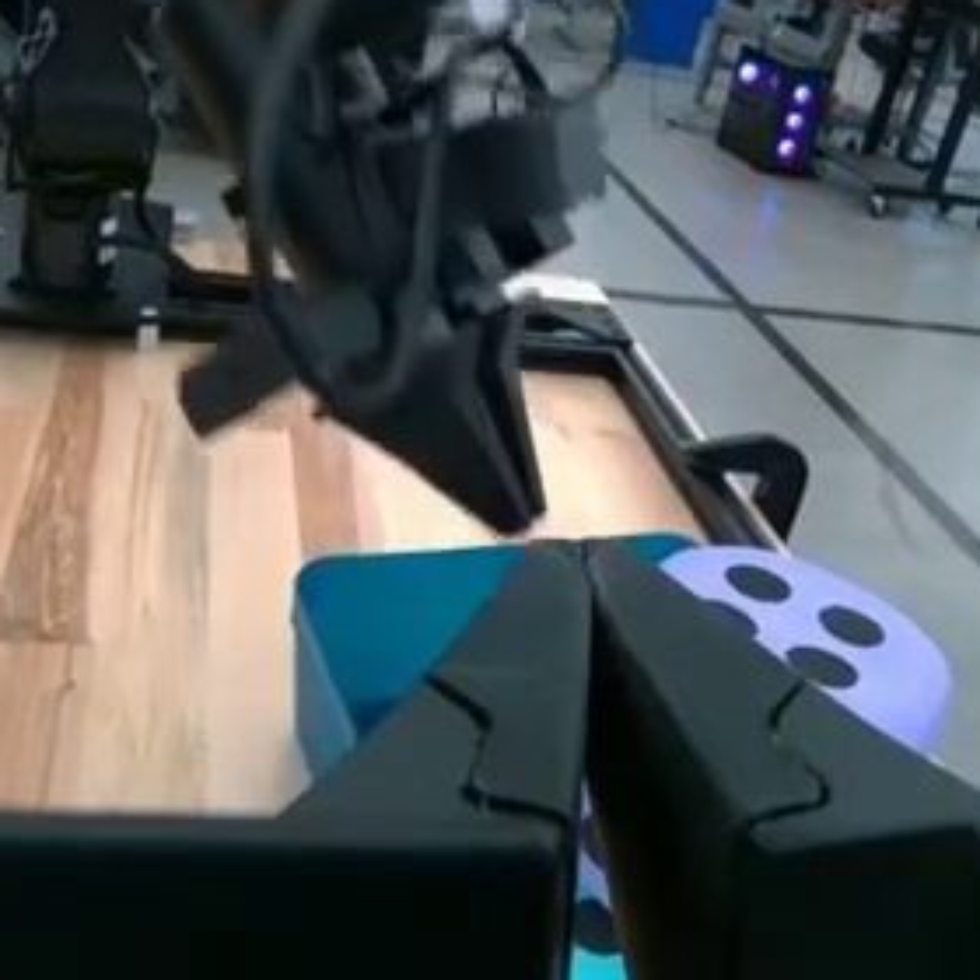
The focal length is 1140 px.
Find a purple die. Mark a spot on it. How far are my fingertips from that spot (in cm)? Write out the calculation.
Where the fingertips would meet: at (582, 582), depth ≈ 10.9 cm
Purple die: at (824, 624), depth ≈ 29.1 cm
Forward = object depth - fingertip depth = 29.1 - 10.9 = 18.2 cm
Right of the fingertips ≈ 8.0 cm
Down from the fingertips ≈ 4.2 cm
Distance = √(forward² + right² + down²) = √(18.2² + 8.0² + 4.2²) = 20.3 cm
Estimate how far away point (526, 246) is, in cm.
40.3
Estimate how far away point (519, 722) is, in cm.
6.8
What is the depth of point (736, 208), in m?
4.382
